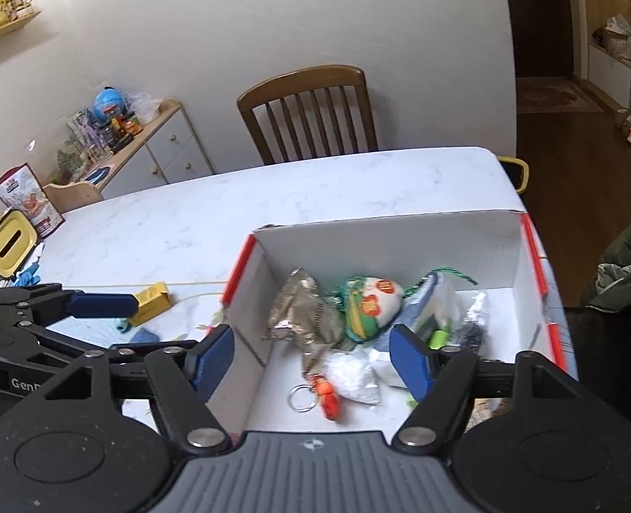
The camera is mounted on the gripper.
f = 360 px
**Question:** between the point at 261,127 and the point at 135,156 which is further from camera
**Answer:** The point at 261,127 is the farther one.

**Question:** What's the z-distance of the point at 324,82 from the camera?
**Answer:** Its depth is about 1.082 m.

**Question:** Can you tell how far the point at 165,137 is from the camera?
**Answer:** About 1.218 m from the camera.

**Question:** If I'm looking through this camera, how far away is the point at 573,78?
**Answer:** The camera is 2.135 m from the point at 573,78.

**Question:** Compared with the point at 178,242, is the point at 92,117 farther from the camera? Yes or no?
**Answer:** yes

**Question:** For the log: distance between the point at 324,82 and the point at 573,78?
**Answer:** About 2.518 m, straight-line.

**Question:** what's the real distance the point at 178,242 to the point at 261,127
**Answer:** ~0.789 m

